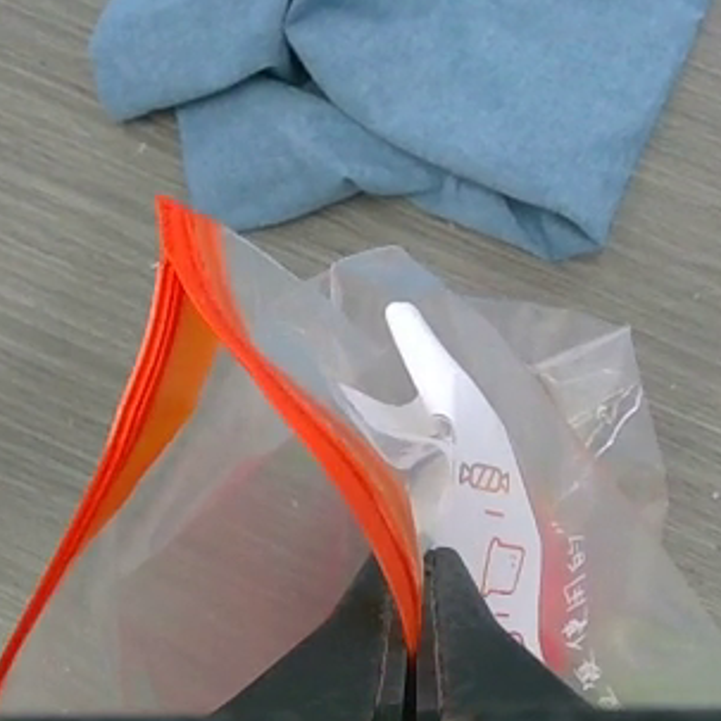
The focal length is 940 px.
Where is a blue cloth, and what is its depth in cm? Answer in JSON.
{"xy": [465, 44], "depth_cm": 38.2}
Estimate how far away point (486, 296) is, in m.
0.382
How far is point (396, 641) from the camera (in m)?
0.102
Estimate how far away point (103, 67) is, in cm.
38.0
